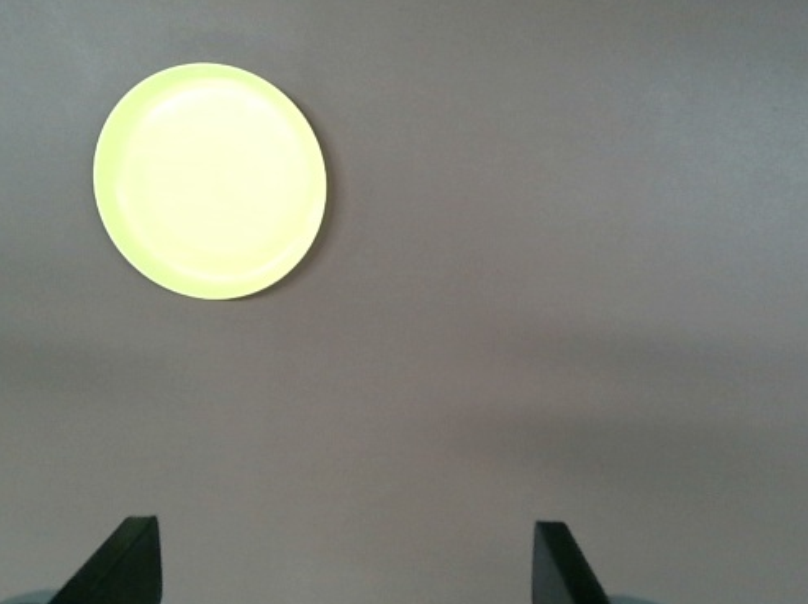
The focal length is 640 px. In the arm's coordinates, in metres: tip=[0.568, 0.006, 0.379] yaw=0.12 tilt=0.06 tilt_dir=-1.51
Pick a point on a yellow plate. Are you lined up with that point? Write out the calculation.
Yellow plate: pixel (207, 162)
Going straight down, the gripper lands at: (379, 297)
Offset right in the image: about -0.136 m
Offset up in the image: about 0.113 m
Image right, in the arm's axes = (cos(yaw), sin(yaw)) = (cos(0.12), sin(0.12)) = (0.993, 0.120)
Image up, in the arm's axes = (-sin(yaw), cos(yaw)) = (-0.120, 0.993)
Move = offset right * image right + offset up * image up = -0.136 * (0.993, 0.120) + 0.113 * (-0.120, 0.993) = (-0.149, 0.096) m
New position = tip + move = (0.568, 0.006) + (-0.149, 0.096) = (0.419, 0.102) m
Length of the move = sqrt((-0.149)^2 + 0.096^2) = 0.177 m
Lined up (within 0.02 m)? 0.177 >= 0.02, so no
